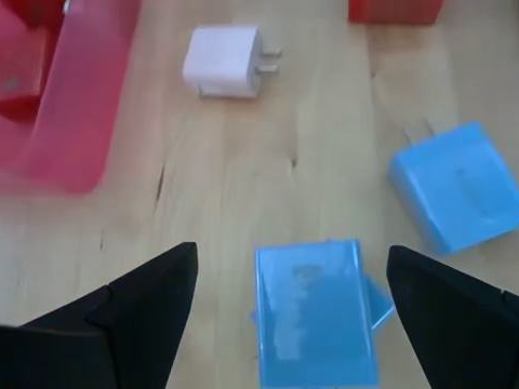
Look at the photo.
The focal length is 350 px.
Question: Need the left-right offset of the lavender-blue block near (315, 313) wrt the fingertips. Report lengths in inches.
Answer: 0.5 in right or so.

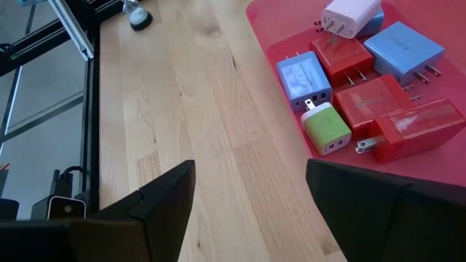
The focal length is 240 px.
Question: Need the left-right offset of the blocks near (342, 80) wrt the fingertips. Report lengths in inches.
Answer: 4.3 in right or so.

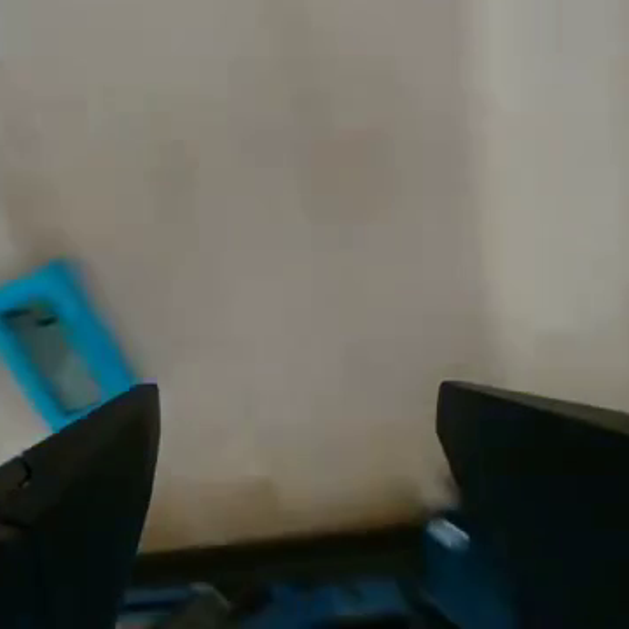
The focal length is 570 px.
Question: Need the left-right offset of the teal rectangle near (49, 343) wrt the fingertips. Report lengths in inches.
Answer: 3.3 in left or so.

